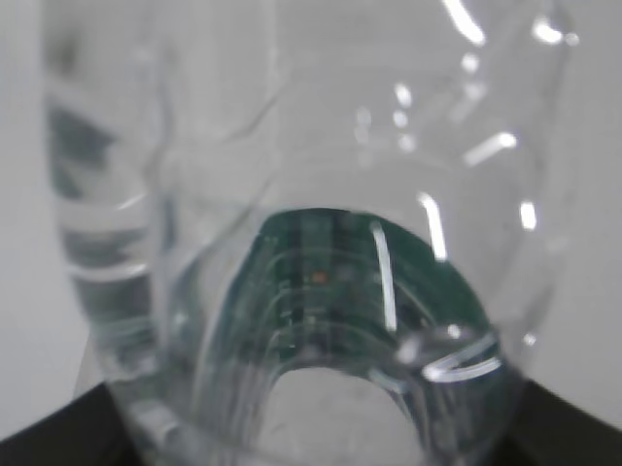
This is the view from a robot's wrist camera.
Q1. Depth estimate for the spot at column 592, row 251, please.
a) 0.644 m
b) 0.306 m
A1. b

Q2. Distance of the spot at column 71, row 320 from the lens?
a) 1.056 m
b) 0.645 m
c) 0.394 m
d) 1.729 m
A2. c

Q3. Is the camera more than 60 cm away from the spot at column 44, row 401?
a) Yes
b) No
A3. b

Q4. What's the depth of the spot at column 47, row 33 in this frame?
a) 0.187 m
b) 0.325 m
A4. b

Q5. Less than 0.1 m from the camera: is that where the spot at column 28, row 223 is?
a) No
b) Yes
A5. a

